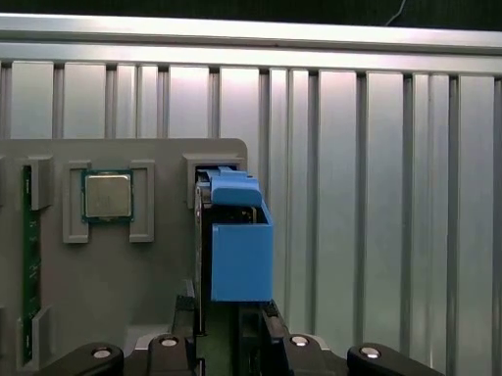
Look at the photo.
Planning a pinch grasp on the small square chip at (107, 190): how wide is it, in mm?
34 mm

